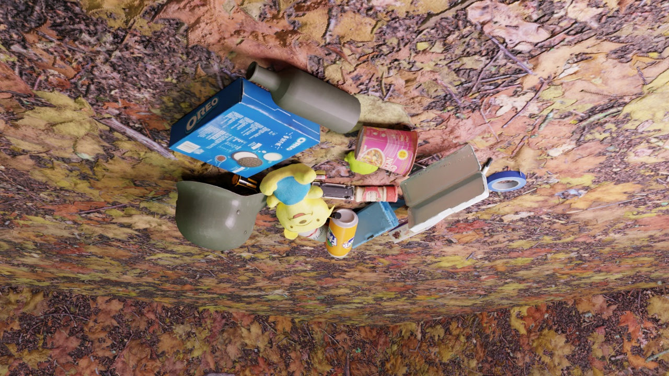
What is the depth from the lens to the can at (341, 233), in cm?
139.8
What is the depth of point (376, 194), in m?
1.22
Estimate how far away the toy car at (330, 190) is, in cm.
122.9
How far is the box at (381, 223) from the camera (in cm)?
139.8
